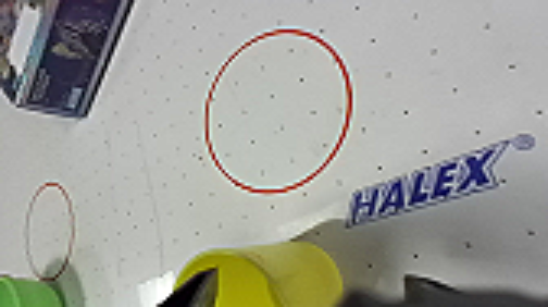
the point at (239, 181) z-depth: 23.3 cm
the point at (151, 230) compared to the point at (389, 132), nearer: The point at (389, 132)
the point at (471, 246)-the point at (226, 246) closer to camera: The point at (471, 246)
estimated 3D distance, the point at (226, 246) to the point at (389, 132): 14.8 cm
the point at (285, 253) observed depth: 16.2 cm
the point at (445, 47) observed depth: 16.6 cm
